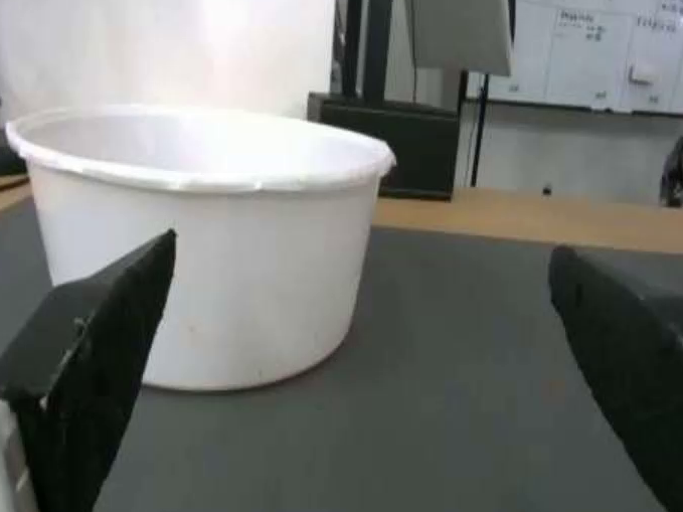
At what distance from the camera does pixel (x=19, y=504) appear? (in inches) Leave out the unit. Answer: 3
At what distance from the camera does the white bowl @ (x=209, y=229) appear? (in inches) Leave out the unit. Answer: 9
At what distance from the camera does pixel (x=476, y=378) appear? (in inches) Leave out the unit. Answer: 12
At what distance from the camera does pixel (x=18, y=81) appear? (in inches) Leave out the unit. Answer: 30
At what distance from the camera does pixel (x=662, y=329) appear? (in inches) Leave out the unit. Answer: 4
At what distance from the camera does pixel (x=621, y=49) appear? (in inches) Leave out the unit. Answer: 117
